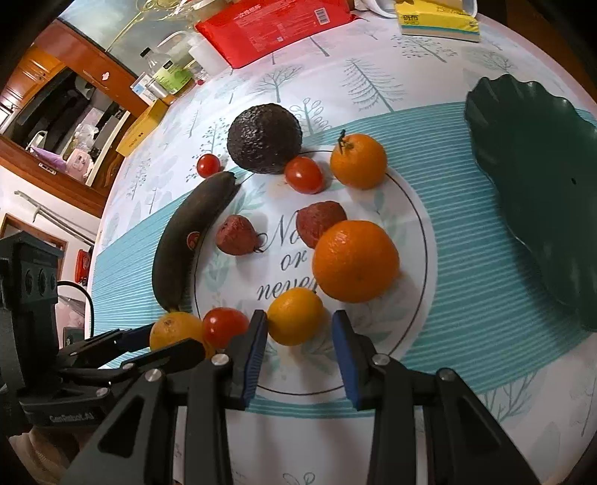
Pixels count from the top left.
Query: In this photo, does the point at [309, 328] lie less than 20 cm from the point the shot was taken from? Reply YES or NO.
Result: YES.
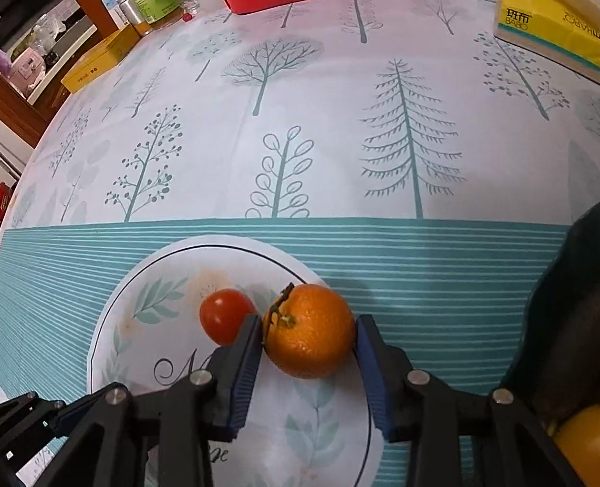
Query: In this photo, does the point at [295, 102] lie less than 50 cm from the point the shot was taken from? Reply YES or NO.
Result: YES.
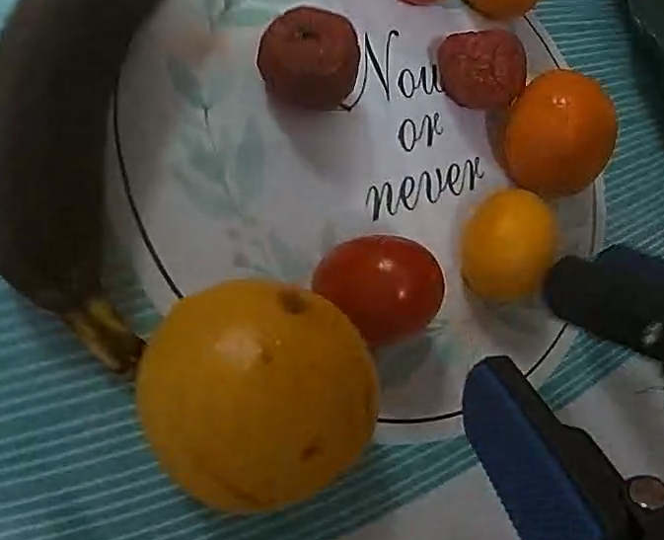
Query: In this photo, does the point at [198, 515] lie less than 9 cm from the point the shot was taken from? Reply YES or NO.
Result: NO.
